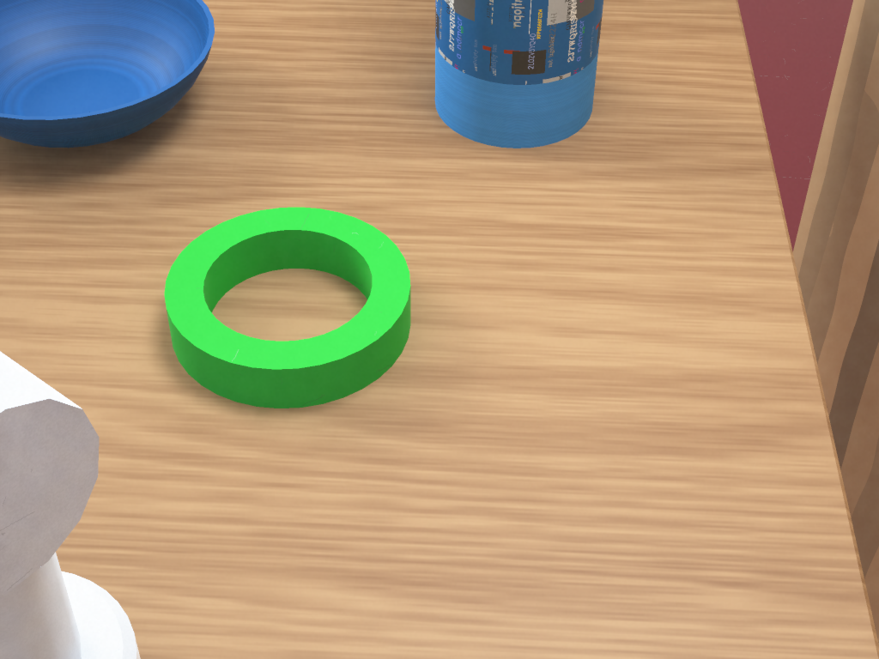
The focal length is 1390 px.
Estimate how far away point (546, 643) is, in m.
0.52
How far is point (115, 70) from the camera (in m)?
0.79
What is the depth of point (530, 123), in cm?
73.4
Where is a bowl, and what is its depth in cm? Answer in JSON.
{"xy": [96, 66], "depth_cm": 79.1}
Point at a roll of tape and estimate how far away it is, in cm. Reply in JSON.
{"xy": [288, 362], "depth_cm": 59.0}
